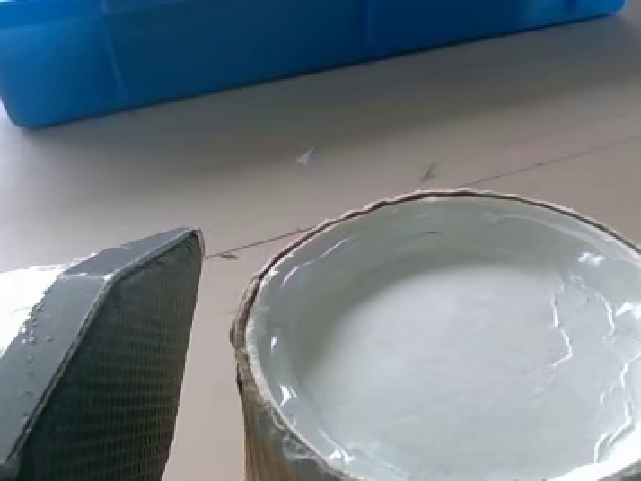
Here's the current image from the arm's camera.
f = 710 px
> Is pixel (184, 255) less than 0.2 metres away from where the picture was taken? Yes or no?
yes
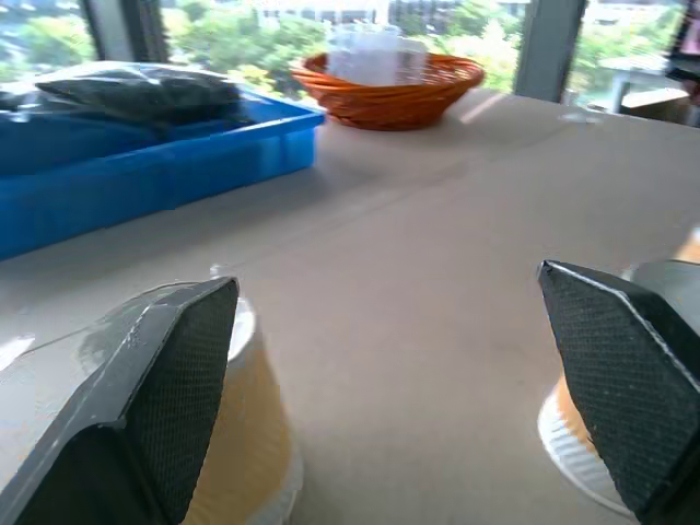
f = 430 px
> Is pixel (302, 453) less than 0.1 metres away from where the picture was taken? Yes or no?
no
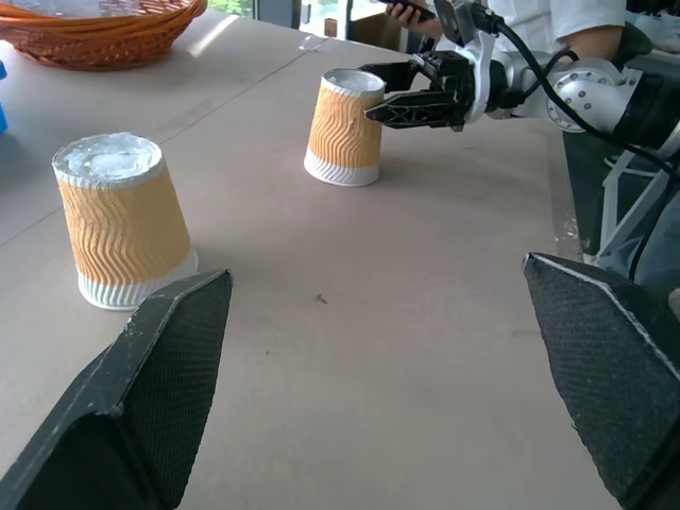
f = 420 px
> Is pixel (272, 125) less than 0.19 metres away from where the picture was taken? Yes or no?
no
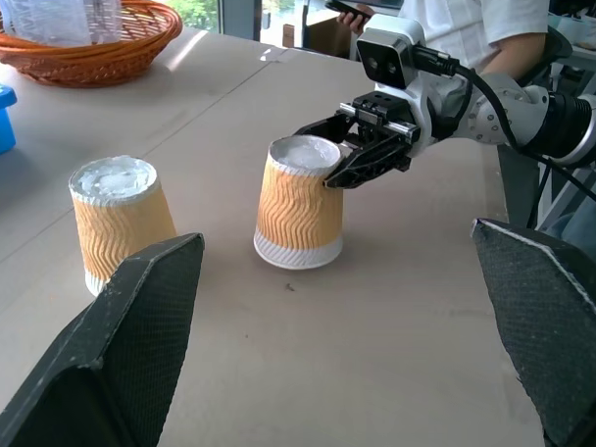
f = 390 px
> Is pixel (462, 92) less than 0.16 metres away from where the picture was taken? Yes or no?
no
